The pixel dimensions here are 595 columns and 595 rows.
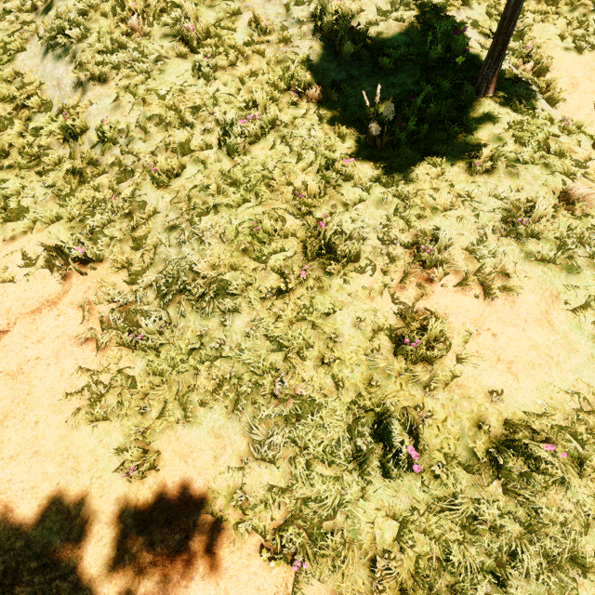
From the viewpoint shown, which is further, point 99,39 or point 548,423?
point 99,39

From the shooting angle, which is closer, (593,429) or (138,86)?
(593,429)

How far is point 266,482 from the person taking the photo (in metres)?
2.92

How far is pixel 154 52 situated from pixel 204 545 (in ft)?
22.1

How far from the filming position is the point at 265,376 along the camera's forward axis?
10.7 ft

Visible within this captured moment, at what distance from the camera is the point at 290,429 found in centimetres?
301

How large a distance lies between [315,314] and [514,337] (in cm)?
212

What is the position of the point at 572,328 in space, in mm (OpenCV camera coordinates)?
(2920, 331, 3162)

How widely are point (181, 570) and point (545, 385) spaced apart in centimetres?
390

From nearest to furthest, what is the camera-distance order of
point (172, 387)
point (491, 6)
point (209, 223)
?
point (172, 387), point (209, 223), point (491, 6)

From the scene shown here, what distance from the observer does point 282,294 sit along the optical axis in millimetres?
3449

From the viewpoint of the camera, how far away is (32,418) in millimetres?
3229

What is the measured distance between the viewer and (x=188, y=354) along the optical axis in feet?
11.2

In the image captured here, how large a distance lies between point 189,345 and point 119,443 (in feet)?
4.06

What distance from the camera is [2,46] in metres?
5.41

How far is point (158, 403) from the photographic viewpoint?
3.29 meters

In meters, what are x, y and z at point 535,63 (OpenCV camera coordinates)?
(4.41, -4.32, 5.50)

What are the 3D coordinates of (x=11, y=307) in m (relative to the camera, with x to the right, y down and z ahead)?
(-3.69, 0.13, 3.84)

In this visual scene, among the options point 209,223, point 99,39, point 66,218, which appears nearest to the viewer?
point 209,223

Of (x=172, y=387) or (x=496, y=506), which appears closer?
(x=496, y=506)

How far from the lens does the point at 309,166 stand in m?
4.24

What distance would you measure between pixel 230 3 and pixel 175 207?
14.2ft

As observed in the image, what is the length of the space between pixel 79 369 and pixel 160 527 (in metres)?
1.92
